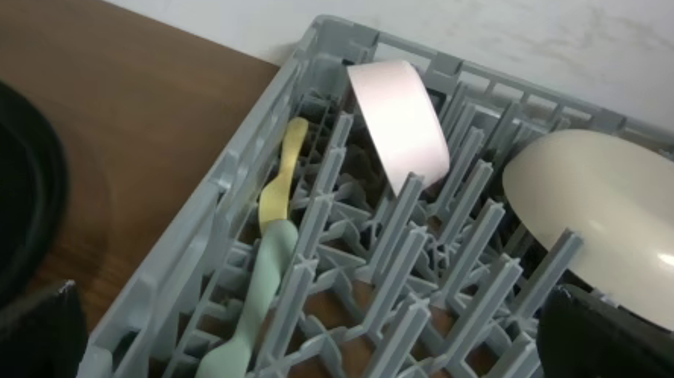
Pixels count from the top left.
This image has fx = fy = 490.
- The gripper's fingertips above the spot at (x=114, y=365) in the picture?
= Yes
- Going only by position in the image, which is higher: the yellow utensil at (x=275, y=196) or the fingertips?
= The yellow utensil at (x=275, y=196)
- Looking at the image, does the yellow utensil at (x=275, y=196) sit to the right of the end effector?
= No
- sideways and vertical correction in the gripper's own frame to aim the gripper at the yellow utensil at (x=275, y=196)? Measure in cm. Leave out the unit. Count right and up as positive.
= -2.9, -12.5
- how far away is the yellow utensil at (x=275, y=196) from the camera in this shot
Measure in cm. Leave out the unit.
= 36.2
